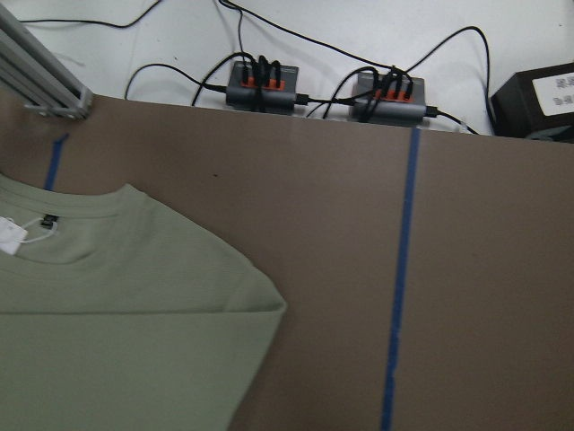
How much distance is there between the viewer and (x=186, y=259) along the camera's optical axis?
44.7 centimetres

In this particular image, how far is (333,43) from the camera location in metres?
0.603

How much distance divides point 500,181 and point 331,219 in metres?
0.191

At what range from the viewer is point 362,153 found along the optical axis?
0.465m

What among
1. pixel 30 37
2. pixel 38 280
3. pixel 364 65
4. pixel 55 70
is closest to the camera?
pixel 30 37

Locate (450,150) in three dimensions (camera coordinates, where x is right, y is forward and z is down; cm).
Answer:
(18.2, 46.4, -7.1)

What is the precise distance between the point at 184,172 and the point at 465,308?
0.336 metres

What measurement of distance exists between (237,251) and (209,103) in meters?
0.246

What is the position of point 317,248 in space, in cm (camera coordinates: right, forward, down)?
(3.1, 44.7, 3.7)

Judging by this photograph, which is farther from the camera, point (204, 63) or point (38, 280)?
point (204, 63)

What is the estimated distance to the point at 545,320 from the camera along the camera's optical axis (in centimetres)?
42.8

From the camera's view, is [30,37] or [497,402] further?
[497,402]

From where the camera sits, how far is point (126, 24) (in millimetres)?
619

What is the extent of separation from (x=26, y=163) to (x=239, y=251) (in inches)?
10.46

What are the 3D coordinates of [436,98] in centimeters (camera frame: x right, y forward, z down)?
(20.9, 58.5, -16.3)

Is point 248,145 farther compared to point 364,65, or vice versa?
point 364,65

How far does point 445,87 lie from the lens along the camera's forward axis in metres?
0.587

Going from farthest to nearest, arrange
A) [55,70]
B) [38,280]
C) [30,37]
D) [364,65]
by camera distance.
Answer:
1. [364,65]
2. [38,280]
3. [55,70]
4. [30,37]

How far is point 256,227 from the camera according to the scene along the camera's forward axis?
45.3 cm

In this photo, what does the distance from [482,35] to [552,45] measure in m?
0.103

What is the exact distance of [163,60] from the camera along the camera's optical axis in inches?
23.84

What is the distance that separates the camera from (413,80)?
0.562m

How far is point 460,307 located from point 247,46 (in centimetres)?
45.3
